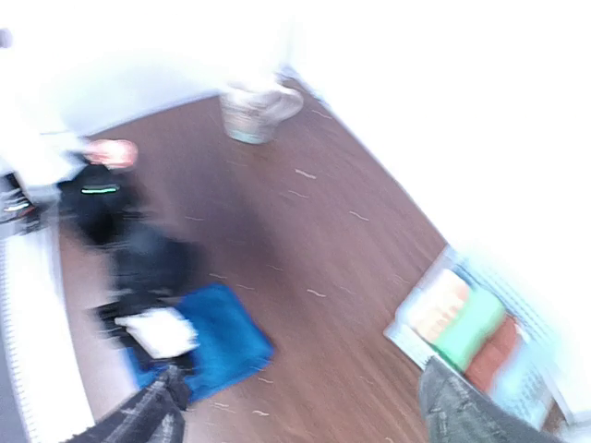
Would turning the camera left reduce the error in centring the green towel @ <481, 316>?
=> No
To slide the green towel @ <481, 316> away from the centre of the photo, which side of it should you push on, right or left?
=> Left
